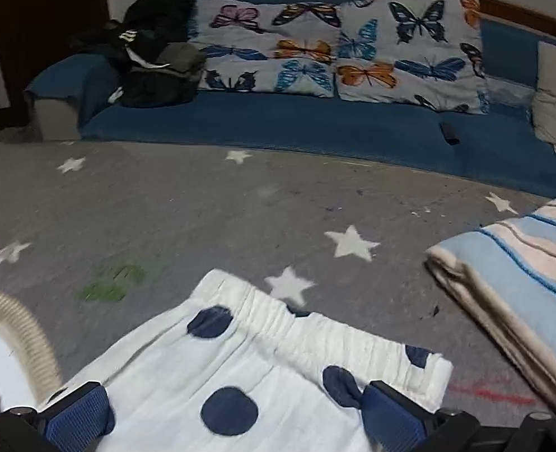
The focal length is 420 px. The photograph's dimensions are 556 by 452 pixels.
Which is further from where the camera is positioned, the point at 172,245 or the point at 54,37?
the point at 54,37

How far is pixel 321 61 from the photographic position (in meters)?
1.458

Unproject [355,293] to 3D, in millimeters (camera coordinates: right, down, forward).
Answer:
(39, 33, 205)

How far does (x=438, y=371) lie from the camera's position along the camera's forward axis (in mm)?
155

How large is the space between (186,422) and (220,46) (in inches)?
61.61

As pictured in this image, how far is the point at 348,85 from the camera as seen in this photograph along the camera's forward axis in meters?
1.413

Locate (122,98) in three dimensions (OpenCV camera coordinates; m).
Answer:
(-0.505, -0.441, 1.297)

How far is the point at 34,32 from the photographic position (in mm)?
1928

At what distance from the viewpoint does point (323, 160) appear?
318 millimetres

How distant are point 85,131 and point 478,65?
1.386 metres

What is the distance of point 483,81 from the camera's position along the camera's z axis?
138.5cm

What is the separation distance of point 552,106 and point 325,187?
153.6cm

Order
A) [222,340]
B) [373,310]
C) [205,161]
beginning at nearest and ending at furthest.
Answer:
[222,340]
[373,310]
[205,161]

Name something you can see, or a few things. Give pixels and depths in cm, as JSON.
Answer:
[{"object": "sofa", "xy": [318, 134], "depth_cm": 114.5}]

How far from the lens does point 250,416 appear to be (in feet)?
0.467

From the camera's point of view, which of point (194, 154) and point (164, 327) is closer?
point (164, 327)

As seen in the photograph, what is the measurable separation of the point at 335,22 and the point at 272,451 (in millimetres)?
1563

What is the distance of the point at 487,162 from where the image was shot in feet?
3.589
